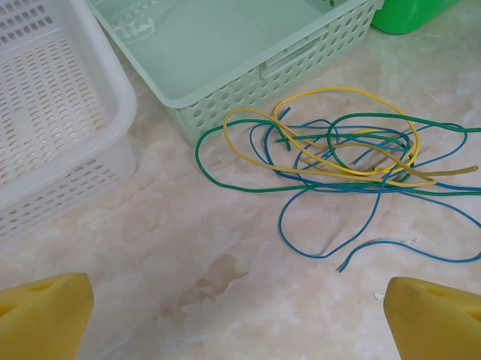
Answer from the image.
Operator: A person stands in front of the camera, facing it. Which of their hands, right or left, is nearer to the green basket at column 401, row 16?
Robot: left
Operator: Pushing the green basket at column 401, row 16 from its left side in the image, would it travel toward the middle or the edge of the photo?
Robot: the edge
